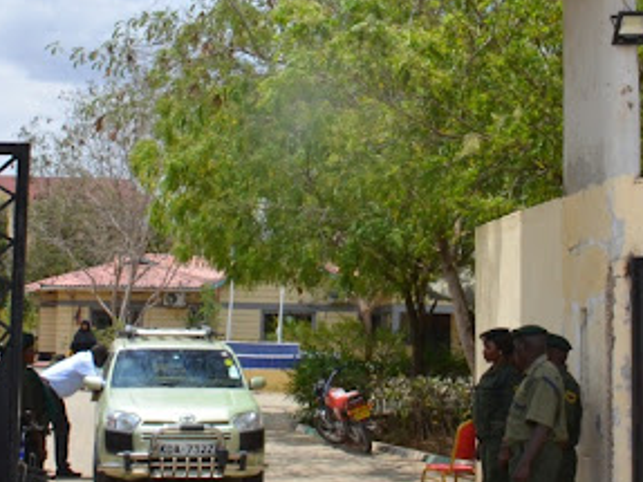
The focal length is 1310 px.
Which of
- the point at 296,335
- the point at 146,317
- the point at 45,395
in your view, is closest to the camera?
the point at 45,395

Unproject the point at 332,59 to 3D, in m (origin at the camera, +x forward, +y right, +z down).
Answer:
(13.79, 0.12, -1.93)

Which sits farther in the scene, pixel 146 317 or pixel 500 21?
pixel 146 317

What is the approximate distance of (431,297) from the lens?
83.3 ft

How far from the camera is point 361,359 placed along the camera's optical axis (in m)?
23.3

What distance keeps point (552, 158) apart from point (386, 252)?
20.0ft

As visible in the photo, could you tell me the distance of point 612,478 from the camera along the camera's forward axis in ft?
26.9

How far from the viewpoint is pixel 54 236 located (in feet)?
129

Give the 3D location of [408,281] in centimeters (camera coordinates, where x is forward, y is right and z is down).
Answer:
(2131, 141, 64)

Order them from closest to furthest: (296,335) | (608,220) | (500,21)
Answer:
(608,220) < (500,21) < (296,335)

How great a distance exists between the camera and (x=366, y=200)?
15521 mm

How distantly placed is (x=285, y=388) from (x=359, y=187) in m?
17.9

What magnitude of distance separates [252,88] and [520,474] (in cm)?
842

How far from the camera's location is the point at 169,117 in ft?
56.9

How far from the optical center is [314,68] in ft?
45.8

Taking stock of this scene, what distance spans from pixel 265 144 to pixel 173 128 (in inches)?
106

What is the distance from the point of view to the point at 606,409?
829 cm

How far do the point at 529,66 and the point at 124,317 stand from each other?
23543 millimetres

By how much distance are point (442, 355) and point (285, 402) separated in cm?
543

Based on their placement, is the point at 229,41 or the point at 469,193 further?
the point at 229,41

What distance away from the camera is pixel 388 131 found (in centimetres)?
1365

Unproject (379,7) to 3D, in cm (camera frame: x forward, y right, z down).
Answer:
(1338, 60, -241)

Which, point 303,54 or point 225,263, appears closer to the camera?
point 303,54
